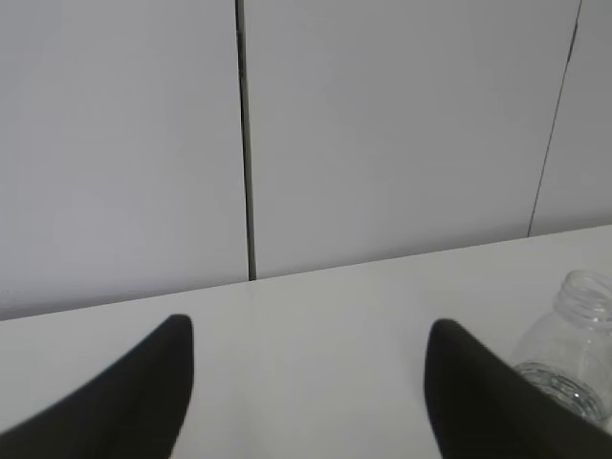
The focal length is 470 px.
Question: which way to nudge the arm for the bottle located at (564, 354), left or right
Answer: Right.

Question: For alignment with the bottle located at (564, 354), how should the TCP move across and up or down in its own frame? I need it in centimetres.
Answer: Right 14.3 centimetres, down 9.8 centimetres.

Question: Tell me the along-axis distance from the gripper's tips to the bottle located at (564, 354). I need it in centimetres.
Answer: 12.2 centimetres.

